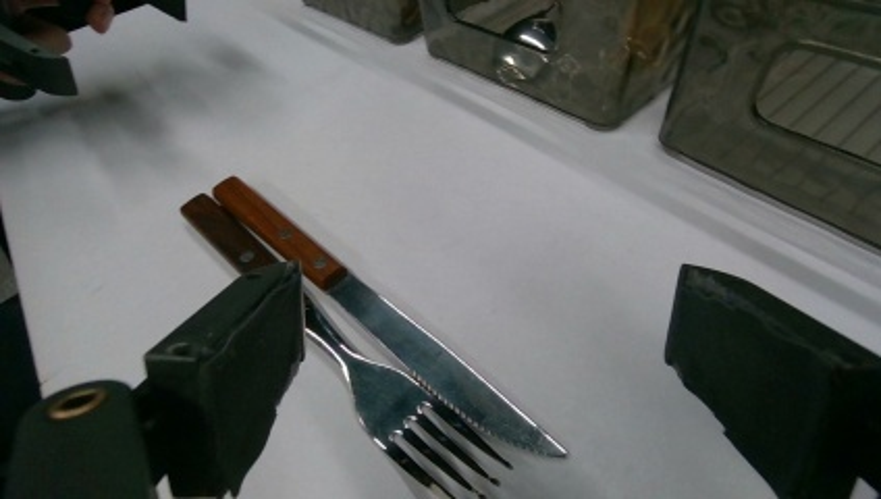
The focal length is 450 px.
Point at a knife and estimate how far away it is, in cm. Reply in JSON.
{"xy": [441, 371], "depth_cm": 15.9}
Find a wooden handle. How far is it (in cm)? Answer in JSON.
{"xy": [233, 242], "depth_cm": 20.3}
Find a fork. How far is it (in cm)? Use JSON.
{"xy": [399, 410], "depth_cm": 15.2}
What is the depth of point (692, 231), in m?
0.182
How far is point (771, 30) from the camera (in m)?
0.150
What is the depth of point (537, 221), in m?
0.198
